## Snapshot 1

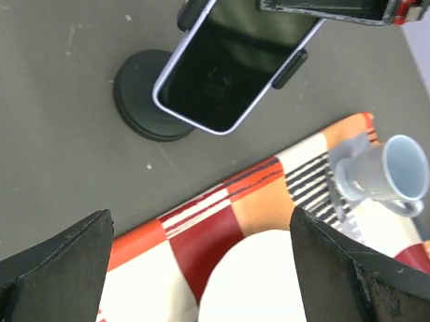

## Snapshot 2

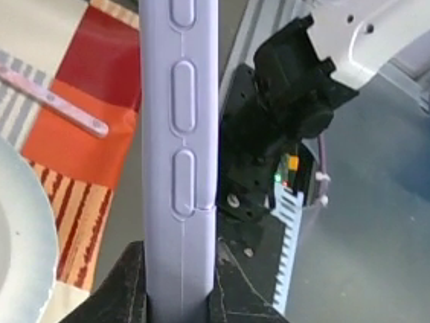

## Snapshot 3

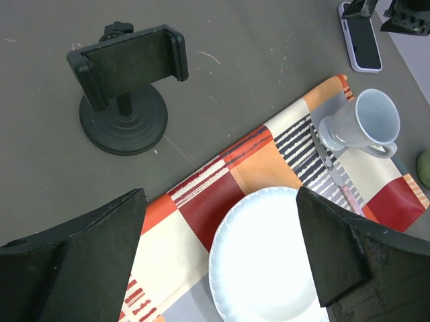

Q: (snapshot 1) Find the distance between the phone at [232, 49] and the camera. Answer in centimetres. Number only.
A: 26.5
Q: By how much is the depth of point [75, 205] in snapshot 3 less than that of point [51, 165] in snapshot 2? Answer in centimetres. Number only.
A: 17.0
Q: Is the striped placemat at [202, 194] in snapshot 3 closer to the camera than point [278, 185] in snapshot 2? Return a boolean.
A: True
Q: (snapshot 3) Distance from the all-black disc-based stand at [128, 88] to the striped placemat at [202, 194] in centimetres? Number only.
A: 20.7
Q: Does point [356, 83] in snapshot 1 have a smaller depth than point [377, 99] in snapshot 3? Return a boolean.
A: False
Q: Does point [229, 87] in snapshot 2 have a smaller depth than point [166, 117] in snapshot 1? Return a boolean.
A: False
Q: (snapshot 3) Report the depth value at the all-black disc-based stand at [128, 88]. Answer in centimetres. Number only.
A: 18.5
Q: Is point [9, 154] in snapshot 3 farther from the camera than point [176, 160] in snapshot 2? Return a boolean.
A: True
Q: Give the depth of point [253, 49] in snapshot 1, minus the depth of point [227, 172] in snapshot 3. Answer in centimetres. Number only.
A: -11.5
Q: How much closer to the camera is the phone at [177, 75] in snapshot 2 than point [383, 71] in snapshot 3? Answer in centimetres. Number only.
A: 46.0
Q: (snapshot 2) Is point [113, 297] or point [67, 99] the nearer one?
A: point [113, 297]
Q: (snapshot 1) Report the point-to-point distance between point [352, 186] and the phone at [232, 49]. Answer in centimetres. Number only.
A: 34.1
